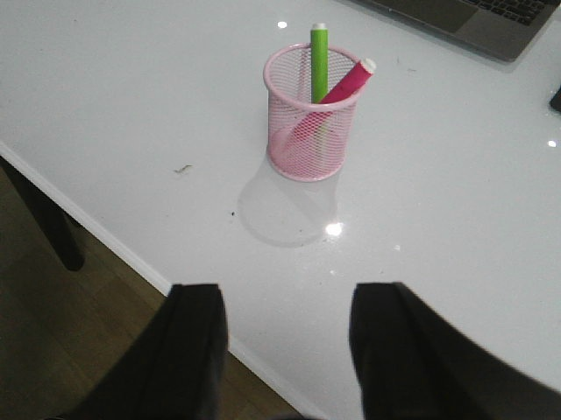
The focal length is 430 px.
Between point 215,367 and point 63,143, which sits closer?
point 215,367

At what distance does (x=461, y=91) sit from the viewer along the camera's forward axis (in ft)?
1.694

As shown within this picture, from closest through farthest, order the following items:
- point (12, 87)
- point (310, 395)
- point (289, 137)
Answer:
point (310, 395), point (289, 137), point (12, 87)

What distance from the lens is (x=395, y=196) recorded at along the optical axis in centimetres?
41.9

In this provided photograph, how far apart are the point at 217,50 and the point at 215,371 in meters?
0.516

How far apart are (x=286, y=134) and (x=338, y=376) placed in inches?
8.01

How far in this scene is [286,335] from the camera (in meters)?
0.335

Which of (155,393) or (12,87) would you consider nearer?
(155,393)

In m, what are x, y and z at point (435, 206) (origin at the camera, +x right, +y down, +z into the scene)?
(0.150, 0.007, 0.413)

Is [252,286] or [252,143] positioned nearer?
[252,286]

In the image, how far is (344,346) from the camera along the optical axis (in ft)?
1.086

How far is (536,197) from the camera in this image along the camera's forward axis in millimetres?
423

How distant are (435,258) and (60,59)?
0.486 metres

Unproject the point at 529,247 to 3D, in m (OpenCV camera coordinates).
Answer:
(0.225, 0.042, 0.389)

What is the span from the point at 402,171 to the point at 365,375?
0.364 meters

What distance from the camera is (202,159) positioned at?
0.441 metres

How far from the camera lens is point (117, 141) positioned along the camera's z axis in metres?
0.453

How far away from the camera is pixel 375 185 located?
426 mm

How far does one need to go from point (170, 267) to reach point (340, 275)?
0.474 ft

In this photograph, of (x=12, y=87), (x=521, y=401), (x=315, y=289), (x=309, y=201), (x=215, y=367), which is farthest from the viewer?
(x=12, y=87)

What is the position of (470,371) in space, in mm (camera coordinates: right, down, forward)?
(33, 30, 76)

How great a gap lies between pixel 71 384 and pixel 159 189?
2.874 feet

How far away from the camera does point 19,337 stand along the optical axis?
3.678ft
